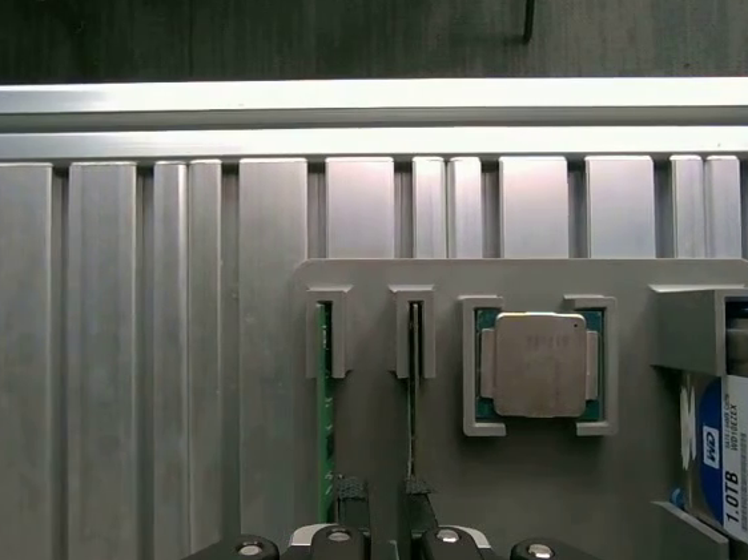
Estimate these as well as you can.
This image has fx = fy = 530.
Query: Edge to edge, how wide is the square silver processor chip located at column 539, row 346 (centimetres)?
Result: 3.8 centimetres
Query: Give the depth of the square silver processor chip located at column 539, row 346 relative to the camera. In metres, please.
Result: 0.216 metres
